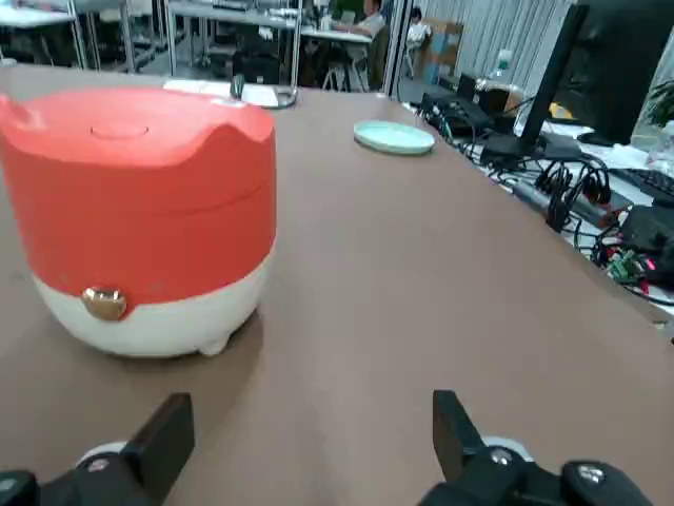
Q: Tell me the along-axis distance from the gripper's tips to the small shiny knob located at [106, 305].
A: ~9.5 cm.
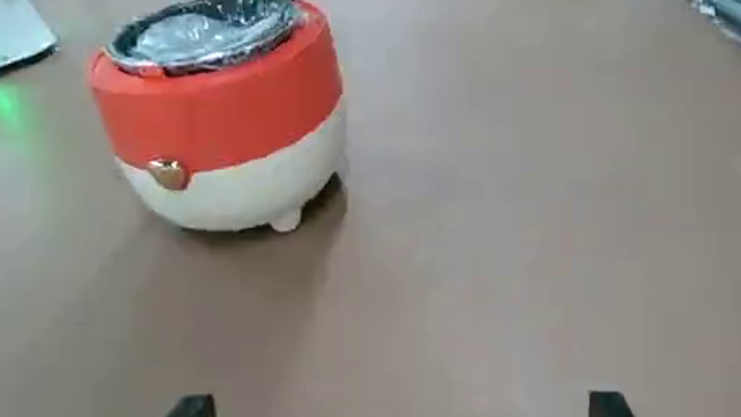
Q: Tell me the along-axis distance from the gripper's tips to the small shiny knob located at [171, 176].
A: ~28.0 cm.
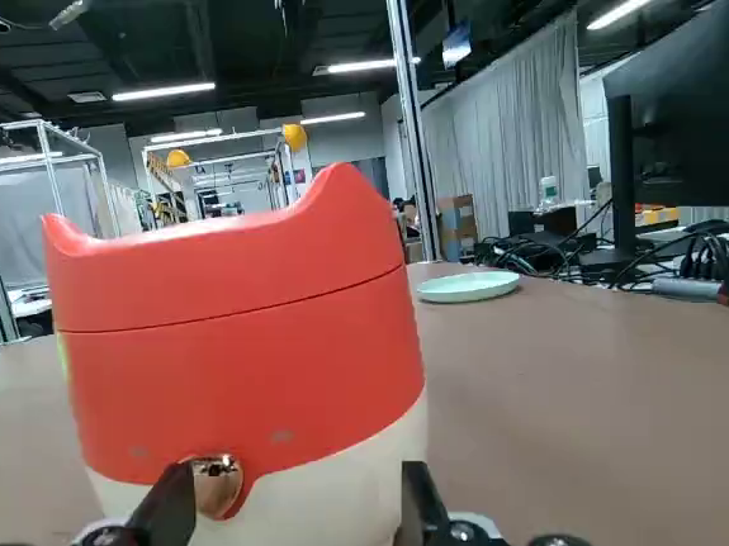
Q: Tell me the along-axis distance from the gripper's tips to the small shiny knob located at [217, 474].
A: ~2.1 cm.
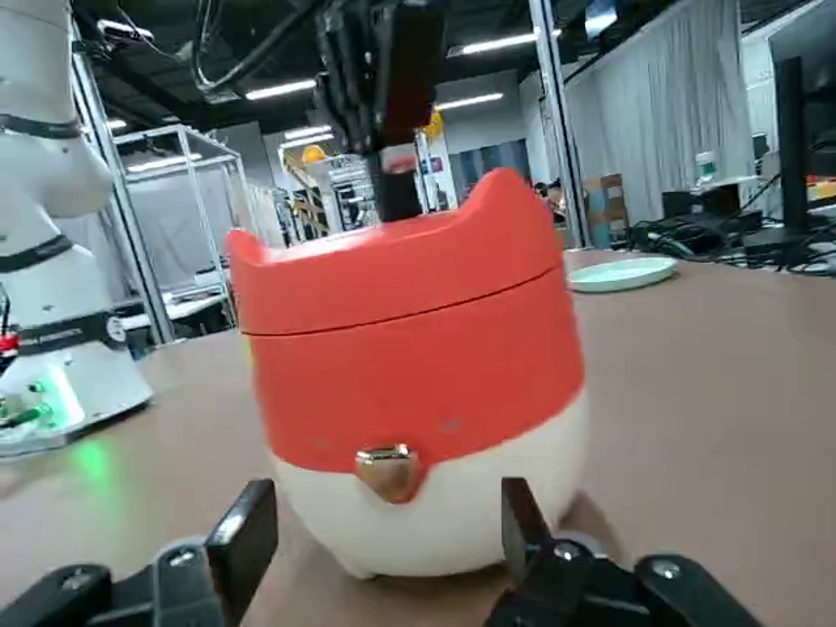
Q: Tell me the along-axis distance from the gripper's tips to the lid located at [431, 261].
A: ~4.5 cm.
